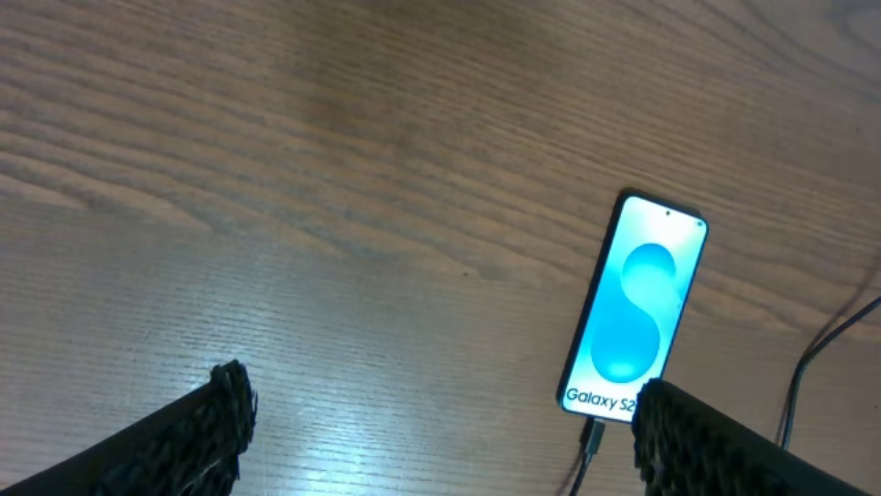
What's the real length of the phone, longest dimension?
15.9 cm

